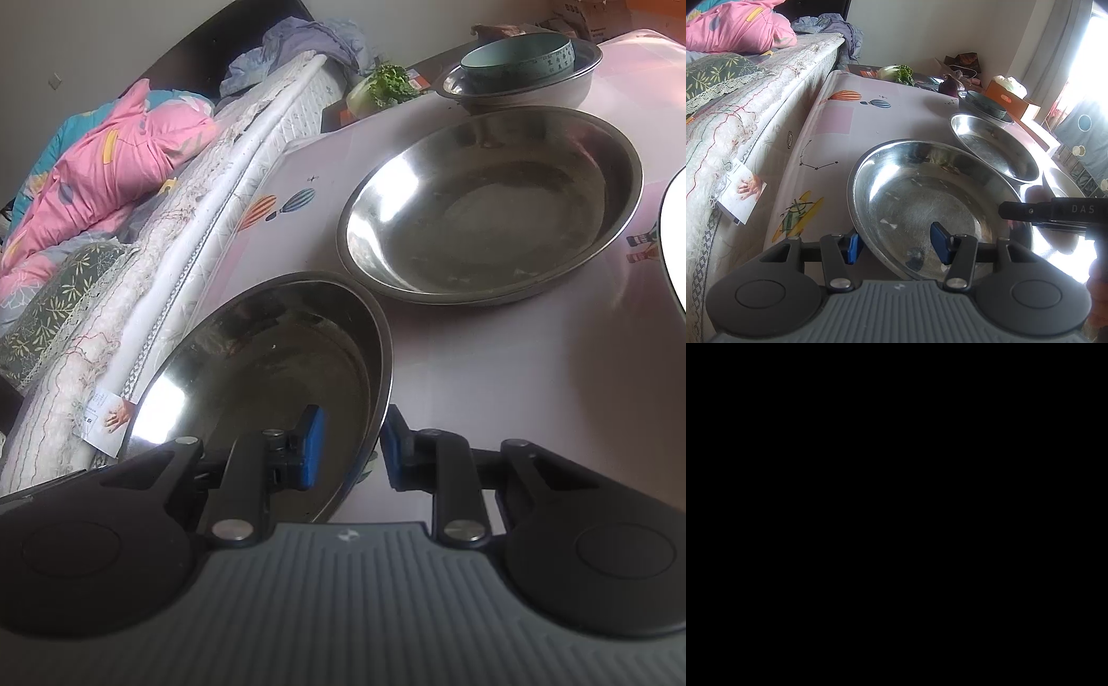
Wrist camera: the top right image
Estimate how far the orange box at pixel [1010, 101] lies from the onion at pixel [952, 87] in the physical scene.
60.5 cm.
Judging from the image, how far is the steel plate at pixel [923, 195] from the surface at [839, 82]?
39.3 cm.
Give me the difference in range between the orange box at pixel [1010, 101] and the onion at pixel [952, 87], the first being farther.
34.0 cm.
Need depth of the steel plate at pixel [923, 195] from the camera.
19.9 cm.
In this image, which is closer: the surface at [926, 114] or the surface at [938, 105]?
The surface at [926, 114].
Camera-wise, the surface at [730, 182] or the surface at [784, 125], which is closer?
The surface at [730, 182].
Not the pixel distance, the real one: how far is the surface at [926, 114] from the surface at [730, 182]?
36.5 cm.
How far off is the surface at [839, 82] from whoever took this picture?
43.5 cm.
